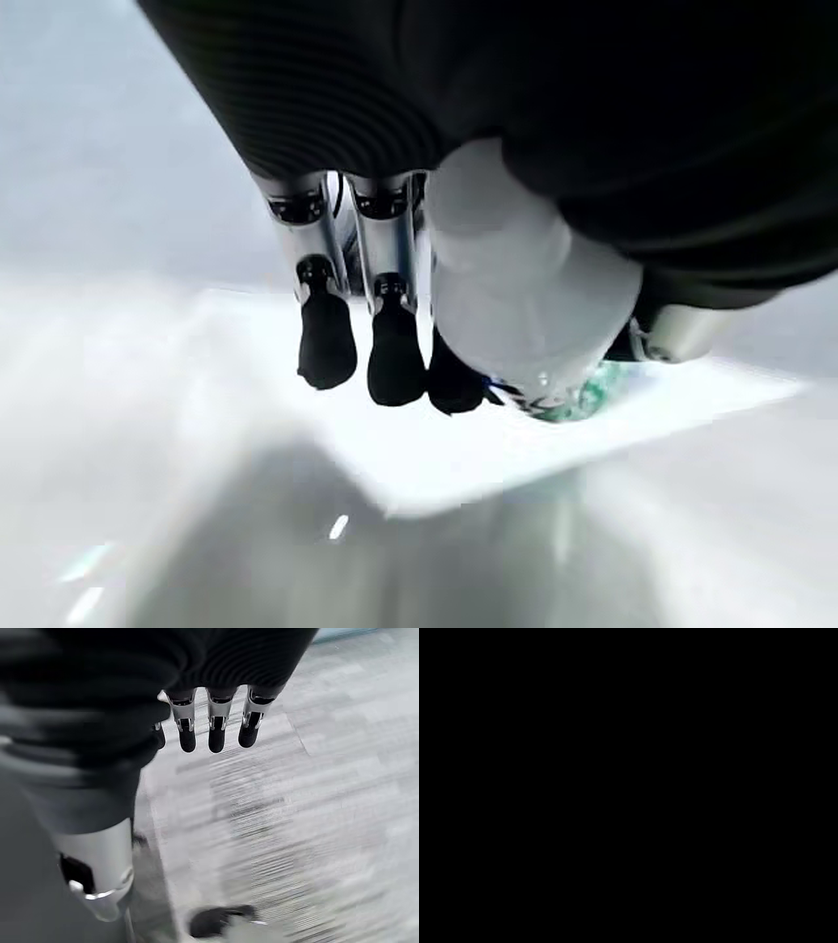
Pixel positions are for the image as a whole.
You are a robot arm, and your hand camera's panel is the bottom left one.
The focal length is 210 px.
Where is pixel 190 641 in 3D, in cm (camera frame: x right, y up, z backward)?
(-0.3, 4.6, -6.2)

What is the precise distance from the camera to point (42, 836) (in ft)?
0.838

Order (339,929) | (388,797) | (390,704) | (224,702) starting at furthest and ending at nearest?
(390,704), (388,797), (339,929), (224,702)

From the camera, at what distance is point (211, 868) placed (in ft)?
1.971

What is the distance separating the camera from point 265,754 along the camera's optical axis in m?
0.697

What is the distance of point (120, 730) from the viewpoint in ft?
0.202

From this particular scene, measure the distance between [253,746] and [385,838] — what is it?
1.508 ft

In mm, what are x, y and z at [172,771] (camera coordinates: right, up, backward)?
(-95, 85, -719)

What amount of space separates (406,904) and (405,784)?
1.091 ft

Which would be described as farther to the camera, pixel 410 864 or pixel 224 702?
pixel 410 864

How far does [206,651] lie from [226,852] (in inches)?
23.05

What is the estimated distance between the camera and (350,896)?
0.538 meters

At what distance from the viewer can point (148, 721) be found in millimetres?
68

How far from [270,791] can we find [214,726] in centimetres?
52.3

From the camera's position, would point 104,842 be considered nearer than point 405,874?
Yes

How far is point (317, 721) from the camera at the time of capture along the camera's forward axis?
71.2cm

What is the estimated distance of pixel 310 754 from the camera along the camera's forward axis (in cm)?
67.6
